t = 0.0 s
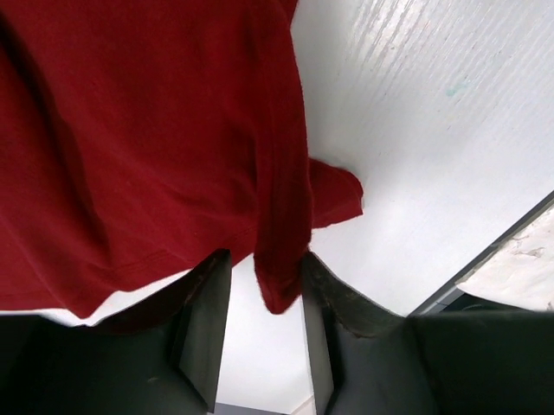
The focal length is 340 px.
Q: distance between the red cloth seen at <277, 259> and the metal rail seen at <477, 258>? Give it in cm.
About 13.6 centimetres
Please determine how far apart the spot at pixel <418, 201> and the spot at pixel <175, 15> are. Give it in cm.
About 13.7 centimetres
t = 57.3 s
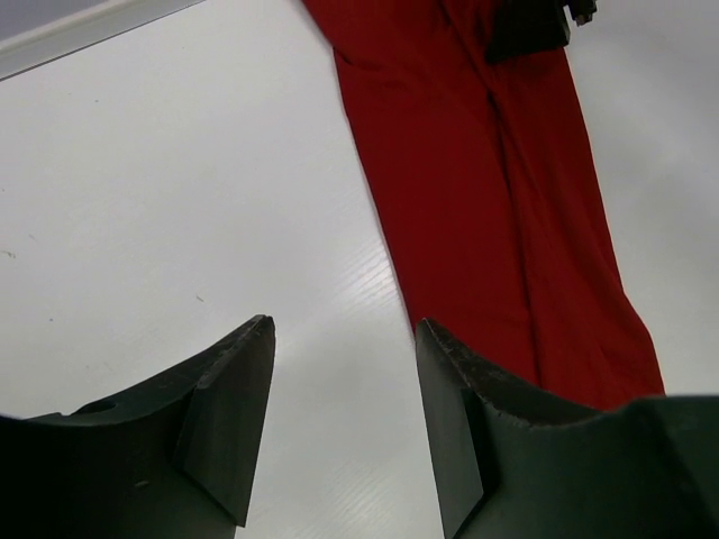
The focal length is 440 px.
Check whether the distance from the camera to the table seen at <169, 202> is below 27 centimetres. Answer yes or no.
No
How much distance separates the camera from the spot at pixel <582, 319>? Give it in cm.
About 40.1 centimetres
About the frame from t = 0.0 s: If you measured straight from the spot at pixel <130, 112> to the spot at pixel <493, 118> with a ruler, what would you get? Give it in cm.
About 14.8 centimetres
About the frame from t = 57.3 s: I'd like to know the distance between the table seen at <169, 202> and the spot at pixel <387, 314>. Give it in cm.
About 20.4 centimetres
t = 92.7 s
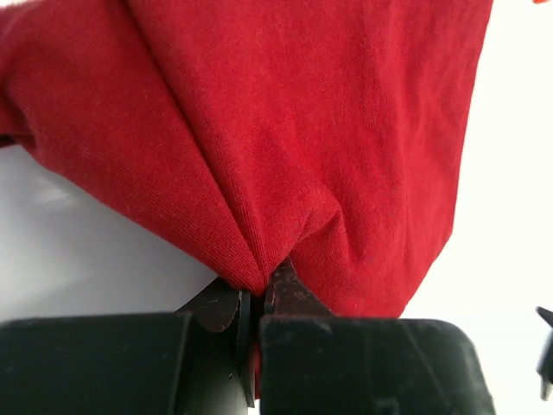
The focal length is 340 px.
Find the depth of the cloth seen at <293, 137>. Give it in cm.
About 14.6 centimetres
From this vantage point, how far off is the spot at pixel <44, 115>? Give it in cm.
About 8.8 centimetres
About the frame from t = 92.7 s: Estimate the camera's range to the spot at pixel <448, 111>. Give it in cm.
About 27.6 centimetres
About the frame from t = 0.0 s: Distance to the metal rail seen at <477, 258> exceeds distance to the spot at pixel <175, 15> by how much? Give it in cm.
About 9.2 centimetres
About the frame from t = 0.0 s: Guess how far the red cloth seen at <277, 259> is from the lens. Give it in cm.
About 14.0 centimetres
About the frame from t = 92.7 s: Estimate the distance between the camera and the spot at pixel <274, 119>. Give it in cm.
About 13.5 centimetres
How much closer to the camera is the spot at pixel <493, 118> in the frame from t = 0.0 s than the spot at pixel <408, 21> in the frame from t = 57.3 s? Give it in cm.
29.6 centimetres
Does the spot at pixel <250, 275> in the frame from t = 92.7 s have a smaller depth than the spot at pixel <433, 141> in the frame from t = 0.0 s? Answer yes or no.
Yes
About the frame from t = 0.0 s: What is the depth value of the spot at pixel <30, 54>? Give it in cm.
About 11.9 centimetres
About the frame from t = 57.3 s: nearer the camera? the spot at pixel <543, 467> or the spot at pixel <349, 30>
The spot at pixel <543, 467>
